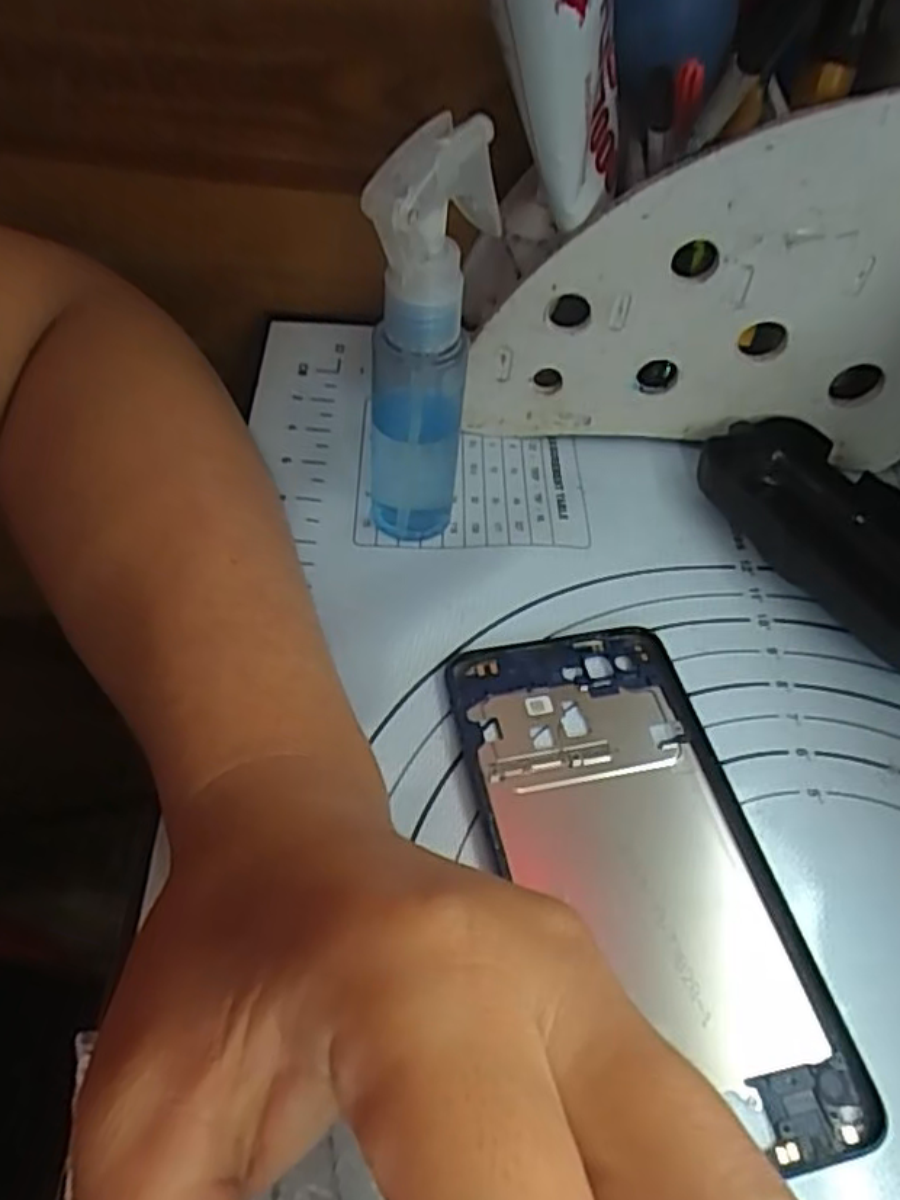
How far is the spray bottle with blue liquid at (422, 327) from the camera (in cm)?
26.8
